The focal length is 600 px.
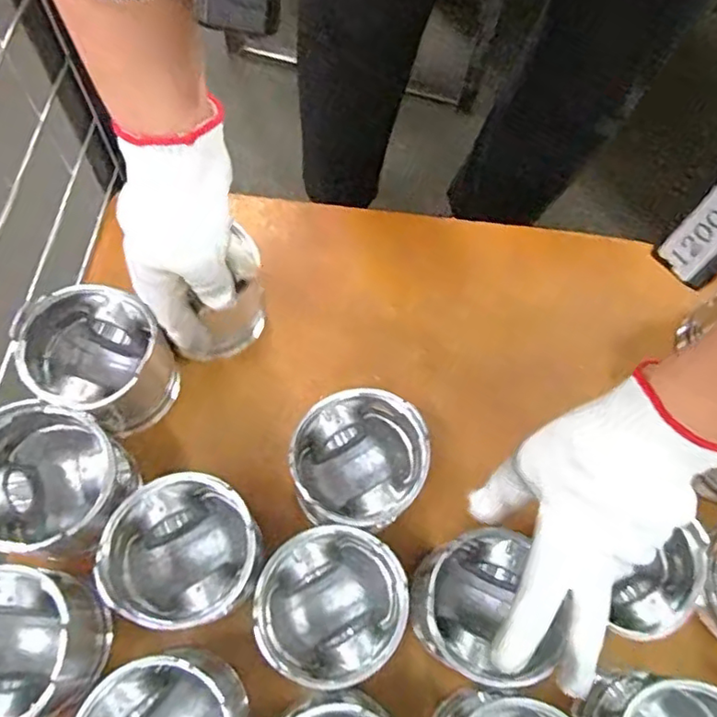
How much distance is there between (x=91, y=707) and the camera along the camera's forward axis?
0.33 meters

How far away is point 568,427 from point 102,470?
0.921ft

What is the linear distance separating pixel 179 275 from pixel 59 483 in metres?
0.18

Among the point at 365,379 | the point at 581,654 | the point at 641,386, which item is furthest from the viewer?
the point at 365,379

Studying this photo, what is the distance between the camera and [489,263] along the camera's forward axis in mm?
545

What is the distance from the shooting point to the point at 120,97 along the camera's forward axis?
293mm

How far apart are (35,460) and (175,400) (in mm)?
105

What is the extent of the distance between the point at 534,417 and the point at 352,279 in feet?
0.63

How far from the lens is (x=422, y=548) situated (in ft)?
1.42

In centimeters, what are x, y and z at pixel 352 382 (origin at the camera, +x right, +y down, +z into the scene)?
(-0.5, 1.9, 48.9)

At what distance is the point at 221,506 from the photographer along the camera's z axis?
415 mm

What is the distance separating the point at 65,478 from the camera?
427 millimetres

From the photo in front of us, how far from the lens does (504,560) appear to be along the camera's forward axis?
0.39 meters

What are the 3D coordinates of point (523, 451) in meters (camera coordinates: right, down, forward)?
(0.090, 0.051, 0.329)

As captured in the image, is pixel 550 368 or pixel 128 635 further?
pixel 550 368

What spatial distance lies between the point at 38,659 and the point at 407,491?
0.26 m

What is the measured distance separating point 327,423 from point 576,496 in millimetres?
164

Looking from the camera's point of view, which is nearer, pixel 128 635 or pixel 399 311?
pixel 128 635

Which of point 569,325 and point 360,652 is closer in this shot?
point 360,652

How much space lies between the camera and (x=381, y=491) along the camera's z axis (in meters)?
0.39

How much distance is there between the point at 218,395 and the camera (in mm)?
485

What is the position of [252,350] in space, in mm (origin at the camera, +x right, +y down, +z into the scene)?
(-86, -7, 495)

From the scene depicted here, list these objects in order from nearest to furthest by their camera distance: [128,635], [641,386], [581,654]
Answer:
[641,386], [581,654], [128,635]
